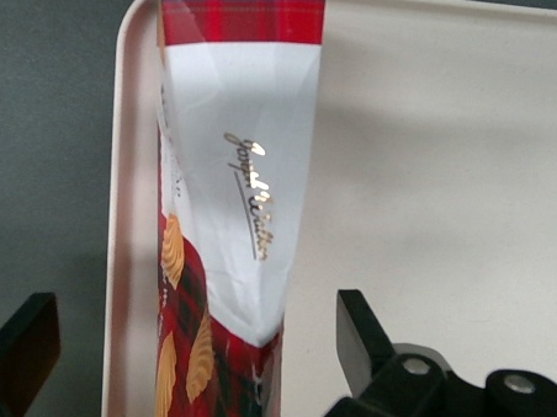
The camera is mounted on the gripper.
**Where is the tray near (x=471, y=209) relative to my fingertips, in my own frame, in m? Round it. Tell me briefly.**
0.14 m to the right, 0.00 m up and 0.09 m forward to reach the tray near (x=471, y=209).

**What's the straight-line gap from fingertip to the box near (x=233, y=209), in m? Round it. Tell me briefly.**
0.06 m from the fingertips.

